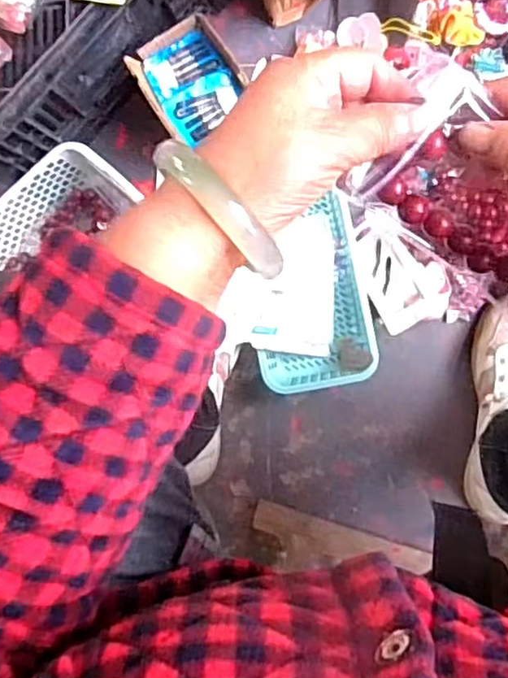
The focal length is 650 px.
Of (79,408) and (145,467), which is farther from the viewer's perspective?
(145,467)

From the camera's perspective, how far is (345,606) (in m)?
0.272

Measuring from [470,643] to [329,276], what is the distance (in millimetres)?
521

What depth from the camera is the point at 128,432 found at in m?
0.274

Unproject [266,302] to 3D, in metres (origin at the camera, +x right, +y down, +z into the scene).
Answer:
(0.013, -0.042, 0.693)

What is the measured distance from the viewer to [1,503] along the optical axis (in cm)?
26.1

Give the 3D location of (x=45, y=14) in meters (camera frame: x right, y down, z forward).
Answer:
(-0.209, -0.326, 0.612)

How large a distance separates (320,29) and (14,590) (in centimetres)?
69.9

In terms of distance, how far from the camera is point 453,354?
2.472 feet

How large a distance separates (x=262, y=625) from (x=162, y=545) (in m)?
0.165

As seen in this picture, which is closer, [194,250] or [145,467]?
[194,250]

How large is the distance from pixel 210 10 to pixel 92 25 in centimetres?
22.1

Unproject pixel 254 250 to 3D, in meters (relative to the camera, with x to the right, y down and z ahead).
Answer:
(0.000, -0.036, 0.258)

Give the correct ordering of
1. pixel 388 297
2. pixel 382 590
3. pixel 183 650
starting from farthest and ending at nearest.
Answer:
pixel 388 297
pixel 382 590
pixel 183 650

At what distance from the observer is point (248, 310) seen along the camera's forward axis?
687 millimetres

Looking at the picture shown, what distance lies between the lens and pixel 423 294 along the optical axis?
71.0cm

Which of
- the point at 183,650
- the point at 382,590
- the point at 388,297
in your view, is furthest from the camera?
the point at 388,297

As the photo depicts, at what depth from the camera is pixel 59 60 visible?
24.20 inches

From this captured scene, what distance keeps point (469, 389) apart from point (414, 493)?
0.433 feet

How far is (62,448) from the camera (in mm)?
264

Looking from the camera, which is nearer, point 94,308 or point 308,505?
point 94,308

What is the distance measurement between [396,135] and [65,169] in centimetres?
55.4

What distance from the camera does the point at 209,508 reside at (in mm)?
791
